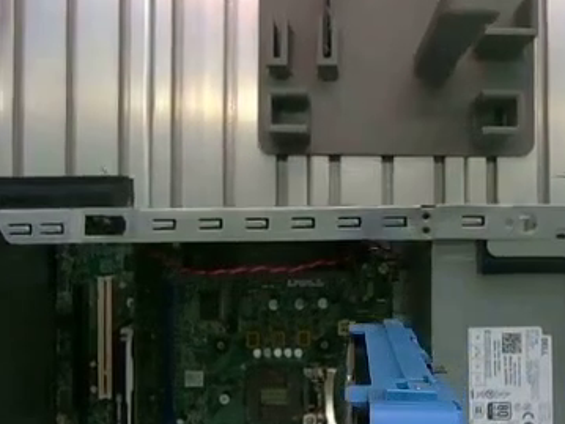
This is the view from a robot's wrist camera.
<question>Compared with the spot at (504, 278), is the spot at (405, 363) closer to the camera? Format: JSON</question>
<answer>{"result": true}</answer>
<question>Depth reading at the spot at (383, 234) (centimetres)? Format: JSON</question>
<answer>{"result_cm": 29.8}</answer>
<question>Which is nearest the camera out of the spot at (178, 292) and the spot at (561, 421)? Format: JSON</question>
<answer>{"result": "spot at (561, 421)"}</answer>
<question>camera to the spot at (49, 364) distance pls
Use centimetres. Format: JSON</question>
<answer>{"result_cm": 46.2}</answer>
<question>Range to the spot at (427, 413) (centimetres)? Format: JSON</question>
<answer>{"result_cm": 12.2}</answer>
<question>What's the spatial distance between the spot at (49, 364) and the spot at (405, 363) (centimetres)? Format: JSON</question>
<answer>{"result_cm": 36.5}</answer>
